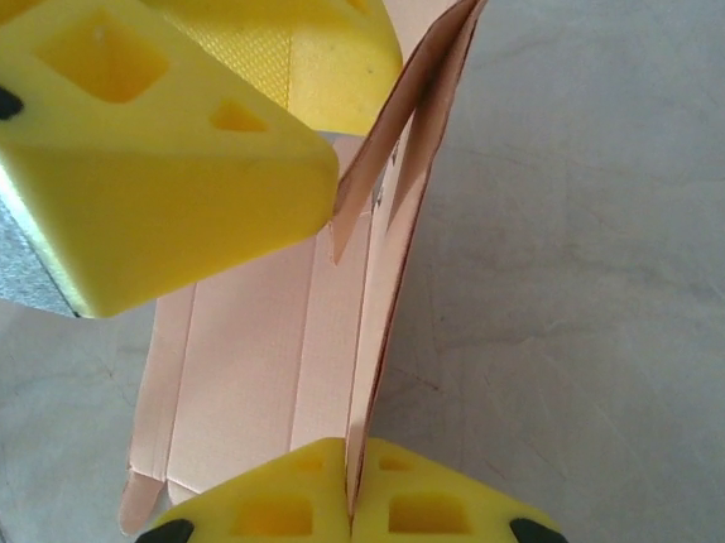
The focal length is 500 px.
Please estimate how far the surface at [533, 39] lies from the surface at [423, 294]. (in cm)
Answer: My estimate is 13.7 centimeters.
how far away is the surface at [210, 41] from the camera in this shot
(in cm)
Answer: Somewhere near 8.9 centimeters.
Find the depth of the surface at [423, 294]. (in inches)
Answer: Somewhere near 9.5 inches.
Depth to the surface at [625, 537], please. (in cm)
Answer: 17.8 centimeters.
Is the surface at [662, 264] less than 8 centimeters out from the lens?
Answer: no
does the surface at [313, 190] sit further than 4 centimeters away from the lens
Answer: yes
